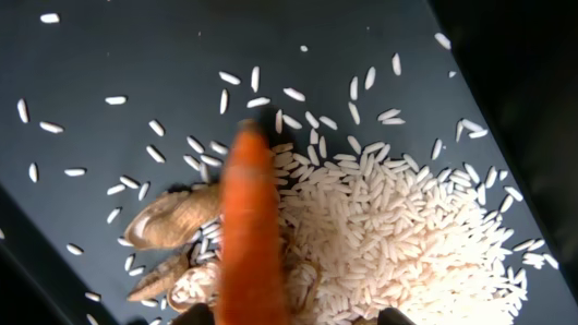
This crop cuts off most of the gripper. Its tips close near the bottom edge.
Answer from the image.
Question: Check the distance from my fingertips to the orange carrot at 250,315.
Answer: 1.3cm.

